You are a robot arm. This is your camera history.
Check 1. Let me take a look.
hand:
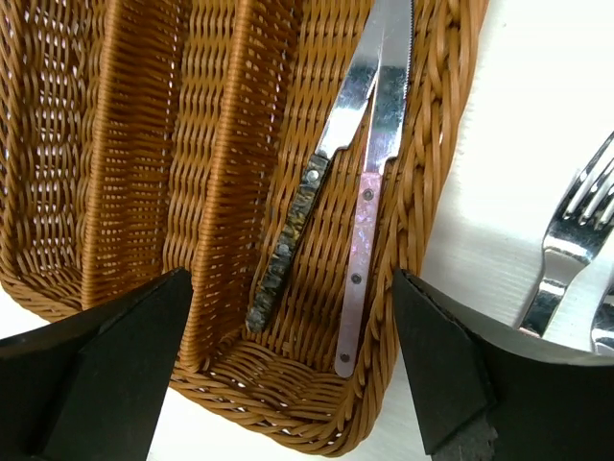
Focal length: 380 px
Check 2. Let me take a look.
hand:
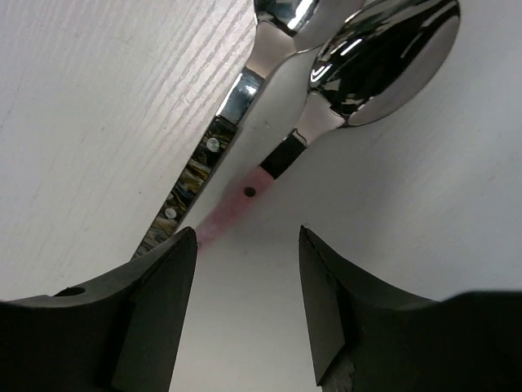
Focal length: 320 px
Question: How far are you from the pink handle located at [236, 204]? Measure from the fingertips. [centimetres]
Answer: 2.5

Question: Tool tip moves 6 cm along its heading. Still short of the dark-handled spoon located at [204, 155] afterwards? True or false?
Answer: False.

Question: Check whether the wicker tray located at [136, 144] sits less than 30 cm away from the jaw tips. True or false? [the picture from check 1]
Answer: True.

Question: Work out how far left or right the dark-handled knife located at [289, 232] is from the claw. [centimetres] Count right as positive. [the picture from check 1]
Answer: -0.5

